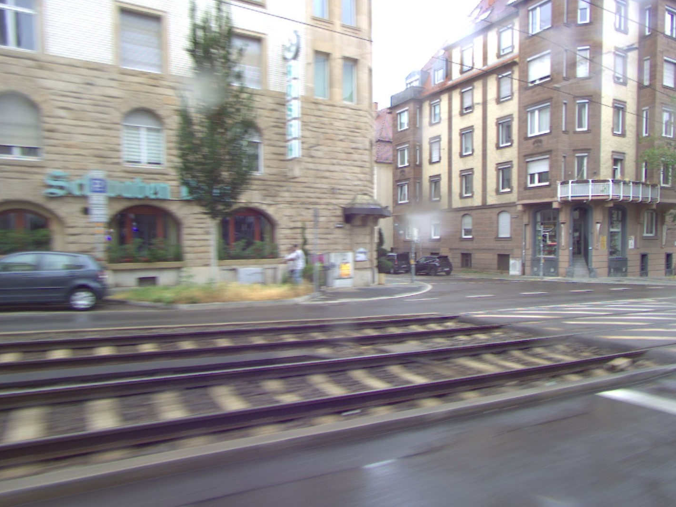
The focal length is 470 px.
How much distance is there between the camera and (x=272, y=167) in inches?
757

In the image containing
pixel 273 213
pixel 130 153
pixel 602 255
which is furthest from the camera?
pixel 602 255

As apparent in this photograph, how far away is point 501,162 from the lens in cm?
3497

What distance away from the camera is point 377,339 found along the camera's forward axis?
28.6ft

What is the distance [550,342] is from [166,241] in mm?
13735

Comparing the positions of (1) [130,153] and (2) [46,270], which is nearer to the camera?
(2) [46,270]

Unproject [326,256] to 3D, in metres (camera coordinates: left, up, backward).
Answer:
(0.50, -0.13, -20.14)

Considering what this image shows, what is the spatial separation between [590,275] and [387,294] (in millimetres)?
17674

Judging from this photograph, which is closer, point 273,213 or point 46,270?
point 46,270

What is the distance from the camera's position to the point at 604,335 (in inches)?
340

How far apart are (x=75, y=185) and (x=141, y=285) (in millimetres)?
3375

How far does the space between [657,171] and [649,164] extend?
14.3ft

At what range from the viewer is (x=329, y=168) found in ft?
67.5

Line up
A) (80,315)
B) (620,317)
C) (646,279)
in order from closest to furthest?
(620,317) < (80,315) < (646,279)

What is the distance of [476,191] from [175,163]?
90.7 ft

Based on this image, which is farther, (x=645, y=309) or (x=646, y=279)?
(x=646, y=279)

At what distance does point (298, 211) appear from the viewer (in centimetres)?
1989

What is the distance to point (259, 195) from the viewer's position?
18980 millimetres

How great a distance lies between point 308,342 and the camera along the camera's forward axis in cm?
810

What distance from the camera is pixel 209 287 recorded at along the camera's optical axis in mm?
13613

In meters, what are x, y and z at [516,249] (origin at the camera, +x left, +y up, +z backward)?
(-12.86, 0.28, -33.97)

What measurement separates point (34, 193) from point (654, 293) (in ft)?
73.5

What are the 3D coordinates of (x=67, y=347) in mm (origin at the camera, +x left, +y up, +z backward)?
(4350, -1453, -7515)
